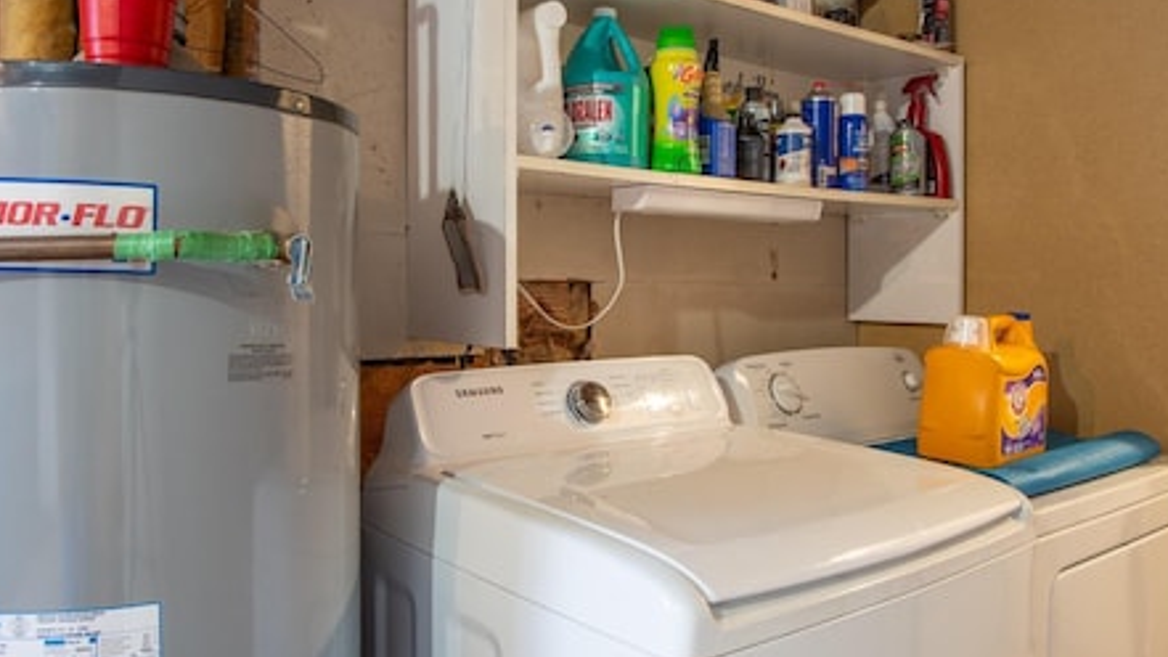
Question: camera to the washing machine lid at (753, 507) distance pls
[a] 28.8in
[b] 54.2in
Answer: b

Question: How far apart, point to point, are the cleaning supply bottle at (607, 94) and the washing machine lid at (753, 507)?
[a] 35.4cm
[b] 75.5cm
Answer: b

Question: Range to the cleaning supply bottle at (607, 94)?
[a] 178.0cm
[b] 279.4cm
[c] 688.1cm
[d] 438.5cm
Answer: a

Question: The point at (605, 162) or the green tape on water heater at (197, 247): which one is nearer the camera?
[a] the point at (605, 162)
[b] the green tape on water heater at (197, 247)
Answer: b

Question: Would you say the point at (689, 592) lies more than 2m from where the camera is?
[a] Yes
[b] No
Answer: b

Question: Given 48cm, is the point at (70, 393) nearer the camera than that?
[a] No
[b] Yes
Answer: a

